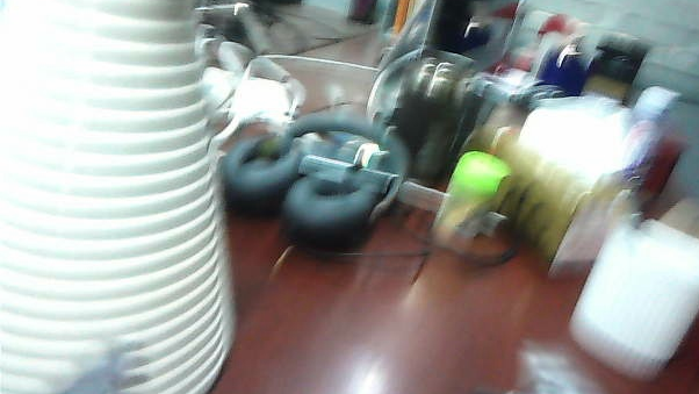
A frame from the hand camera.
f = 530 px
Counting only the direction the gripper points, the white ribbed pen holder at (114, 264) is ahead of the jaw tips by 13.2 cm.
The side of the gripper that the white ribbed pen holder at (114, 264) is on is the left.
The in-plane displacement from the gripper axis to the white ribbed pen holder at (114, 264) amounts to 12.1 cm to the left and 9.0 cm down.
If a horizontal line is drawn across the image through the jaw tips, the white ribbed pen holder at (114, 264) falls above it.
